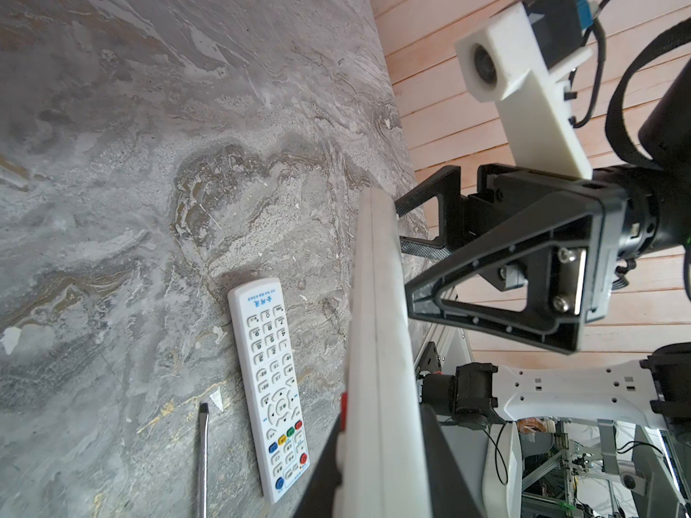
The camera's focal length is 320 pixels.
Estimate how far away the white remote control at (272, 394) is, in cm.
27.9
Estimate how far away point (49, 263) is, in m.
0.185
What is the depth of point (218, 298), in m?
0.271
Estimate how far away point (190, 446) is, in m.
0.239
